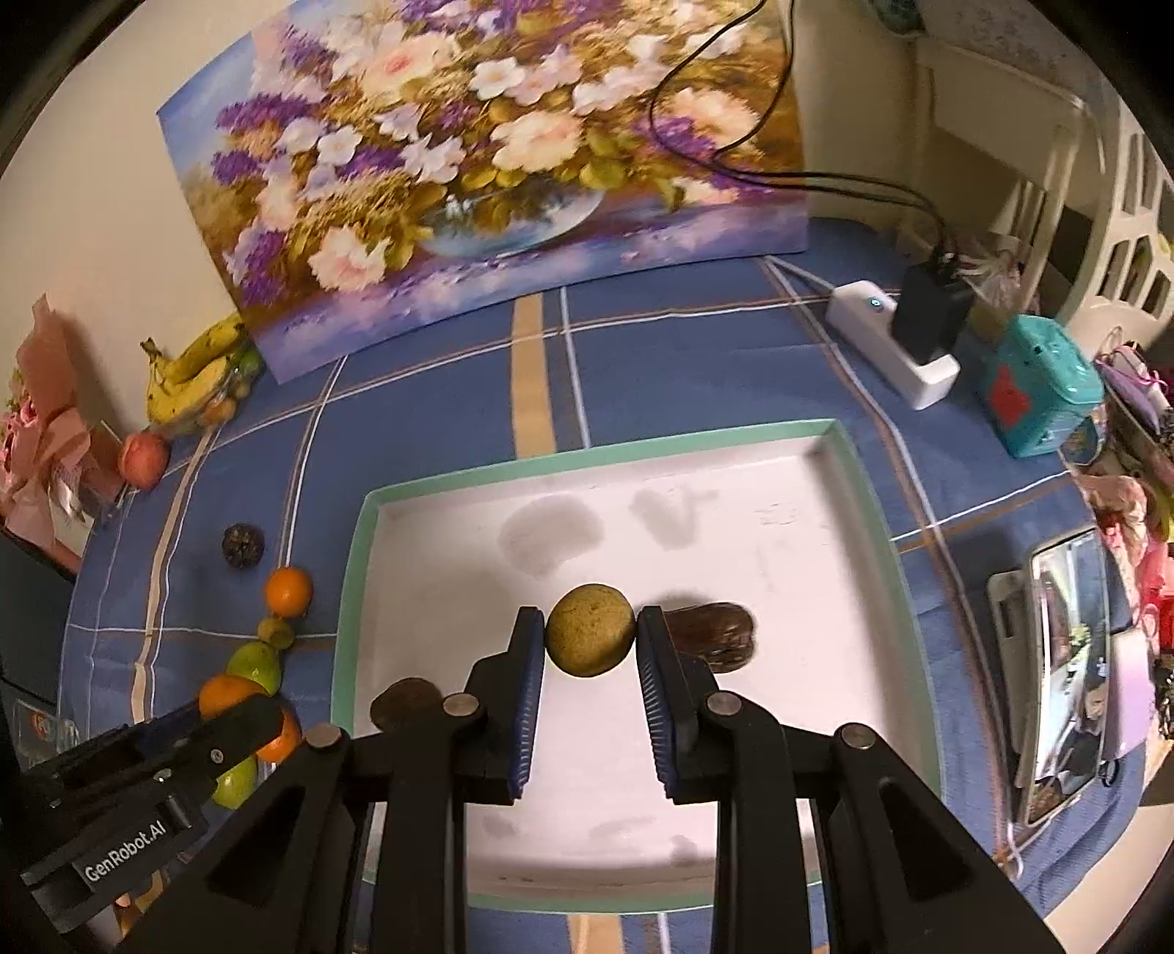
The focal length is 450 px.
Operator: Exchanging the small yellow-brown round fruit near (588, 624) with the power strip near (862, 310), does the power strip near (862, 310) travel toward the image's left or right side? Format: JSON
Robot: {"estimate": "left"}
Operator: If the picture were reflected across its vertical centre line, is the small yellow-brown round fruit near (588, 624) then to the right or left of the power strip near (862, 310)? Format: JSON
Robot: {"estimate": "right"}
